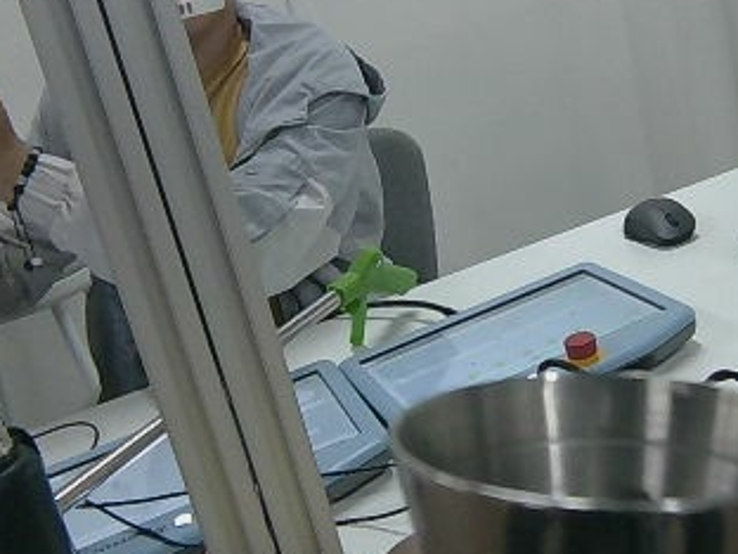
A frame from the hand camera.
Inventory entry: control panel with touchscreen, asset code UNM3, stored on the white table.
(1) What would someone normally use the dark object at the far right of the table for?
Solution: It's a computer mouse, used to move a pointer and click on a screen.
(2) Can you tell how far the aluminium post near (x=126, y=157) is from the camera? Tell me briefly.
Solution: About 0.499 meters from the camera.
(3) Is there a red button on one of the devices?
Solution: Yes, there is.
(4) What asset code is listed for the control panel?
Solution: UNM3
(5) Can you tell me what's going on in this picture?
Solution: A person in a light jacket sits at a white table with tablet-like control panels on it, seen past a metal post and a shiny metal container.
